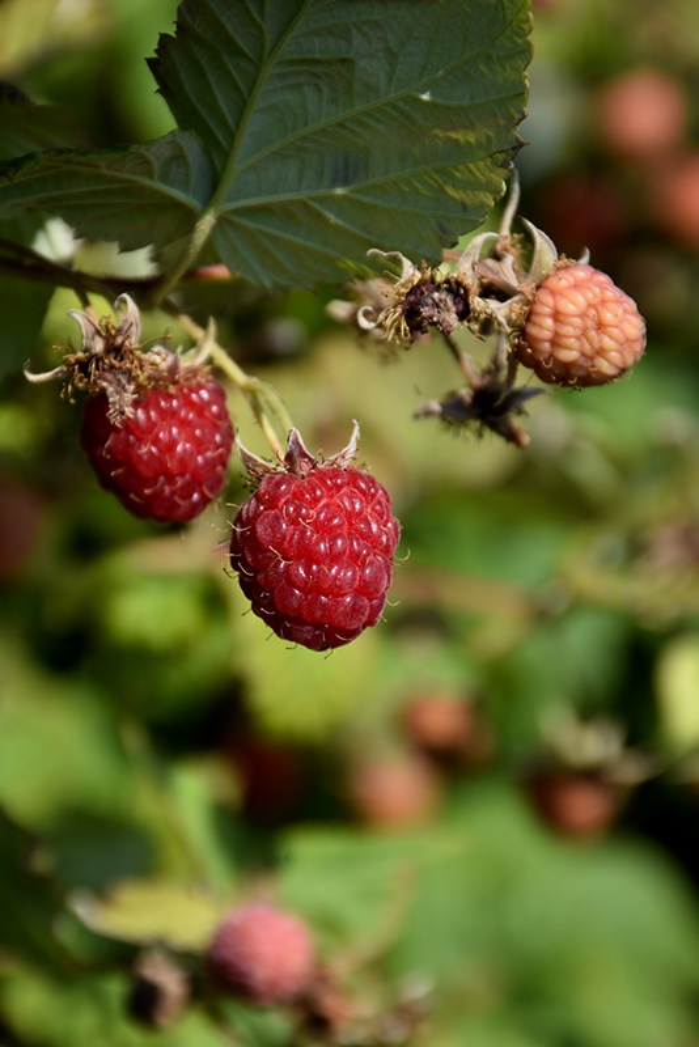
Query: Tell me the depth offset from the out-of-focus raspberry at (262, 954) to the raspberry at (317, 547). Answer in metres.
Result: About -0.081 meters.
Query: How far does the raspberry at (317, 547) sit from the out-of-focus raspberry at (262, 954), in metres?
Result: About 0.105 meters.
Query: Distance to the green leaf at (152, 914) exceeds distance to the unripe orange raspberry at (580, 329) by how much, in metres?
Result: About 0.096 meters.
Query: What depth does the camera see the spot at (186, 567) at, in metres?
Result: About 0.336 meters.
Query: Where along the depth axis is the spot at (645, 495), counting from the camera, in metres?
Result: About 0.384 meters.
